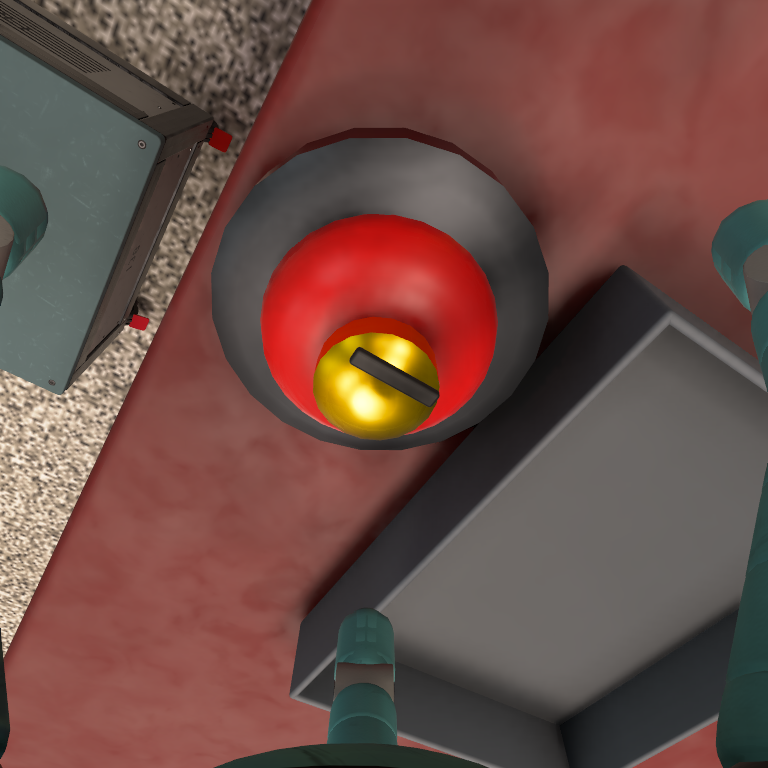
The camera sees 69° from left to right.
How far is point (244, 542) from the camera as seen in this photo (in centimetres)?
29.4

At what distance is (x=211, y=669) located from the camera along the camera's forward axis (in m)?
0.35

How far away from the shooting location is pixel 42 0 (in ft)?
2.88

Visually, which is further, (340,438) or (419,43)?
(340,438)

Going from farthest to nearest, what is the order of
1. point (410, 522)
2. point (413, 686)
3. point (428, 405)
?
point (413, 686) → point (410, 522) → point (428, 405)

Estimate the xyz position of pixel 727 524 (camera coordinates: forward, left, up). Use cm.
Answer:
(27.7, -17.0, -7.0)

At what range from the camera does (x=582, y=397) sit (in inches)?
7.57

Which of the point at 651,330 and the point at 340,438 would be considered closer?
the point at 651,330

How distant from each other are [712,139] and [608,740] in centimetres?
33.6

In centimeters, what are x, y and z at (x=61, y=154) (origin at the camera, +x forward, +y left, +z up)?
(71.4, 41.2, 29.4)

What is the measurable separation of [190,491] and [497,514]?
5.98 inches

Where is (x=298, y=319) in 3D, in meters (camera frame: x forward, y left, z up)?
(0.166, 0.025, 0.019)

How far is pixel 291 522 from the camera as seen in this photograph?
0.938ft

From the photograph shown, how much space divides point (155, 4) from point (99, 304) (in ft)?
1.59

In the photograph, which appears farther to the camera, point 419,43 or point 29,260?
point 29,260

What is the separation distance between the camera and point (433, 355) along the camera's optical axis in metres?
0.16

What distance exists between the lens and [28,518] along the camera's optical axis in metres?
1.47

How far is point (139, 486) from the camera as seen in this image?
27.5 cm

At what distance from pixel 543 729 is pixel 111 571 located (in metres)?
0.29

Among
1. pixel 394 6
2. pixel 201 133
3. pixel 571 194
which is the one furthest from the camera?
pixel 201 133

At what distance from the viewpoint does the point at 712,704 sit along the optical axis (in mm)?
298

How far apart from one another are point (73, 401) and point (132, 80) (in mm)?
744

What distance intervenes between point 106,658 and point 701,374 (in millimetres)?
372
